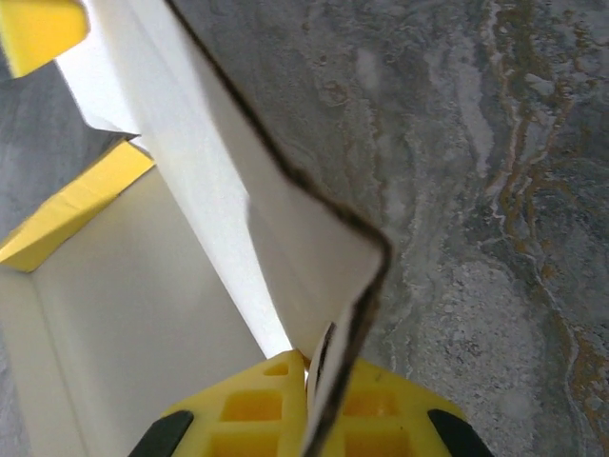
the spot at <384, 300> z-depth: 19.3 centimeters
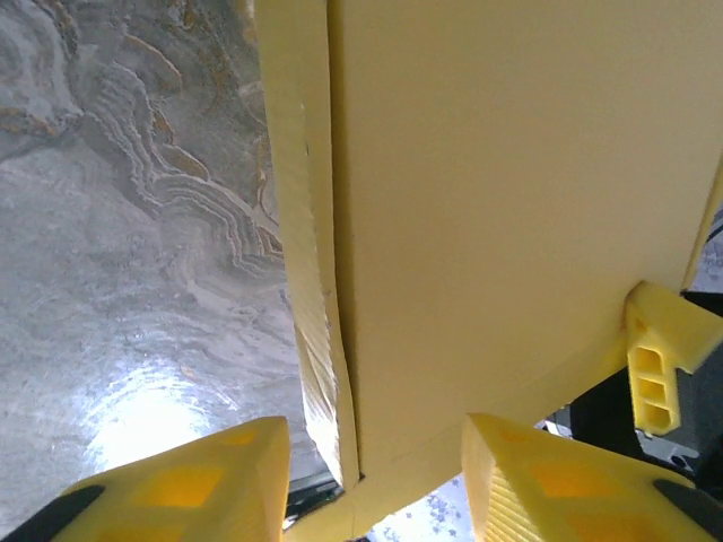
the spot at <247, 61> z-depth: 10.9 centimeters
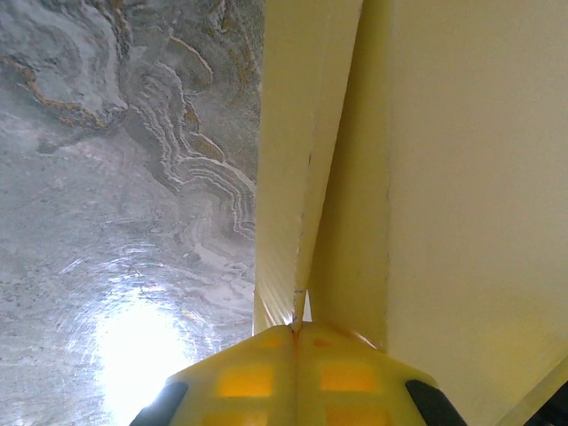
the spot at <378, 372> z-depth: 6.6 centimeters
